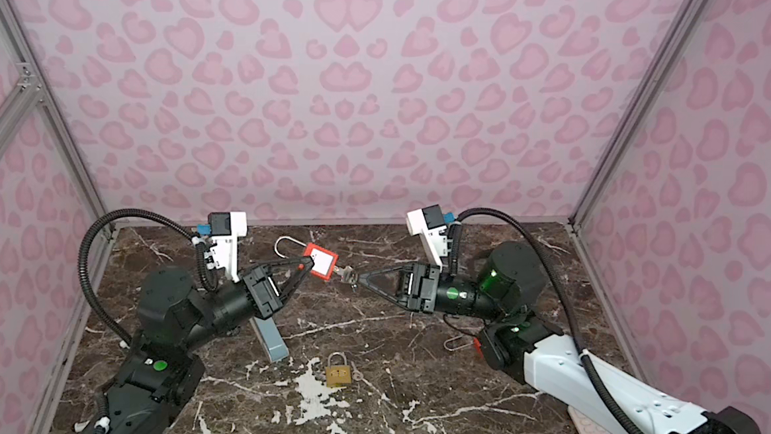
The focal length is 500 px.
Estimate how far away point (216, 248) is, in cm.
63.5
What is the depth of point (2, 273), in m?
0.889
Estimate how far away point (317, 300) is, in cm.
108.5
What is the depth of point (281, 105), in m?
1.024
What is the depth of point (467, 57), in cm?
95.3
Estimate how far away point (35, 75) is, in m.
0.932
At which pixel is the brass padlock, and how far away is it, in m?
(336, 376), 0.952 m
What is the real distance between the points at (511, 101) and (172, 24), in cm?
68.4
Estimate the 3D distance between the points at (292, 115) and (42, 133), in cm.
51.0
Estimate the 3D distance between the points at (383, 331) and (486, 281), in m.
0.422
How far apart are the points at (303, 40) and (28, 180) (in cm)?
59.5
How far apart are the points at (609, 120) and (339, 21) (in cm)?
62.1
